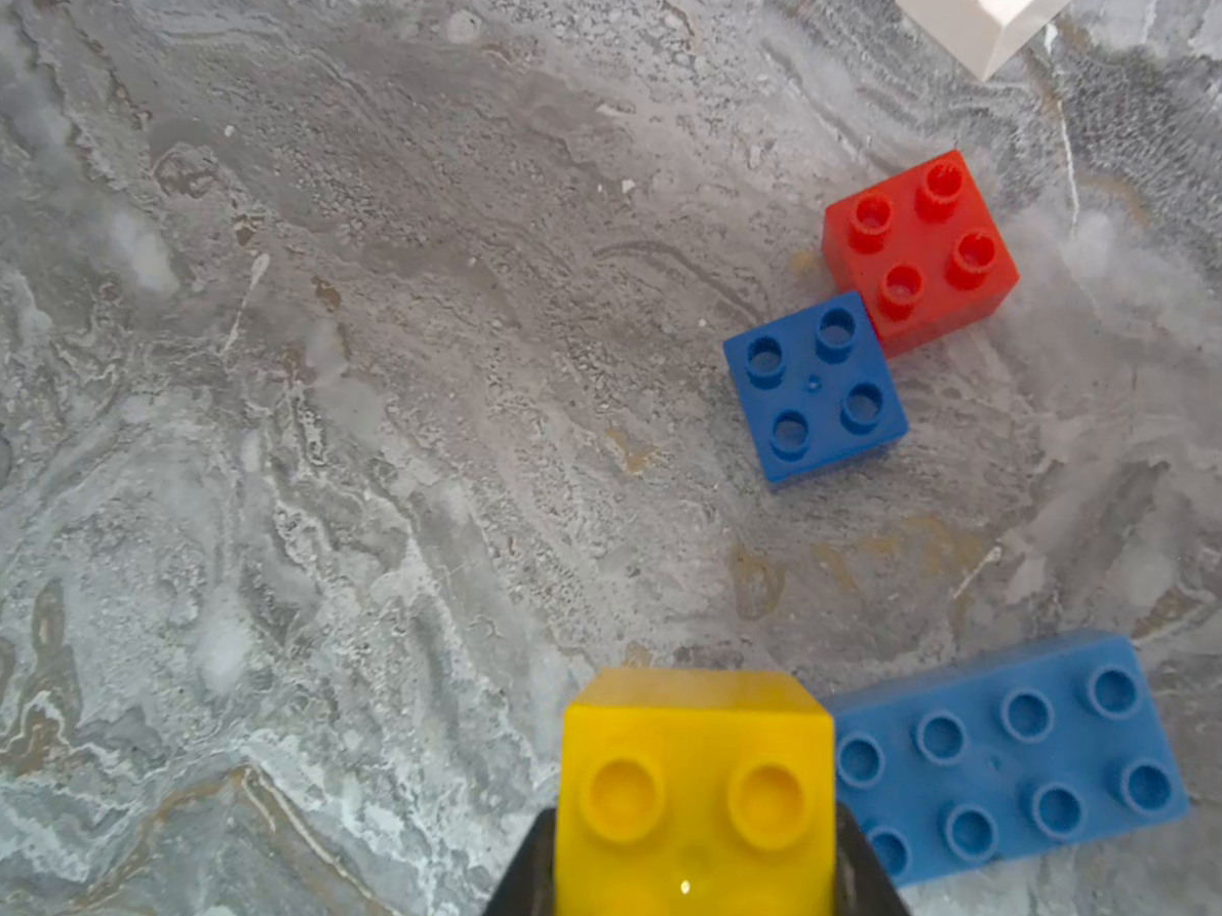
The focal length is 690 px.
Q: Estimate the distance that separates the yellow square lego brick at <693, 777> and the blue square brick at <817, 385>.
(a) 8.9 centimetres (b) 4.4 centimetres (c) 17.9 centimetres (d) 35.9 centimetres
A: (a) 8.9 centimetres
Q: Before I do anything, I need to know how wide the blue square brick at <817, 385> is.
(a) 0.5 centimetres (b) 3.3 centimetres (c) 0.9 centimetres (d) 1.7 centimetres
A: (b) 3.3 centimetres
Q: Need the closer of the blue oblong brick at <1010, 760> and the yellow square lego brick at <693, 777> to the camera.
(a) the yellow square lego brick (b) the blue oblong brick
A: (a) the yellow square lego brick
Q: How far back from the lens is the red square brick at <924, 247>?
(a) 15.2 centimetres (b) 42.6 centimetres (c) 21.4 centimetres (d) 30.2 centimetres
A: (a) 15.2 centimetres
